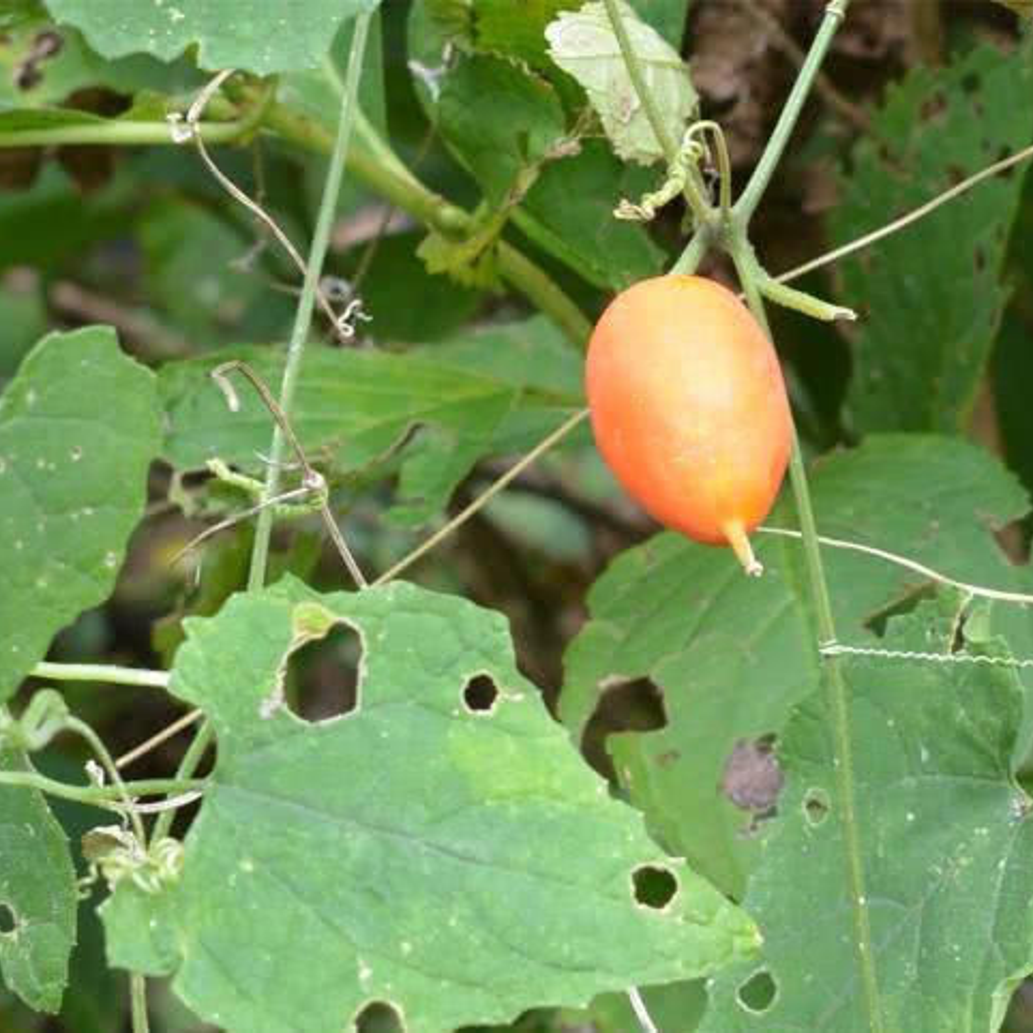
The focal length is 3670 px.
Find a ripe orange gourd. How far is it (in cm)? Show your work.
Location: (691, 408)
Opposite edges: (648, 279), (749, 573)
Size in the image = √((749 − 648)² + (573 − 279)²) = 311 px
Real size ≈ 4.9 cm
Depth = focal length × real size / size in the image = 3670 × 4.9 / 311 = 57.8 cm
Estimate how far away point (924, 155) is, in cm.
78.7
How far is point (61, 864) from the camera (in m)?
0.627
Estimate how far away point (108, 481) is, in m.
0.568
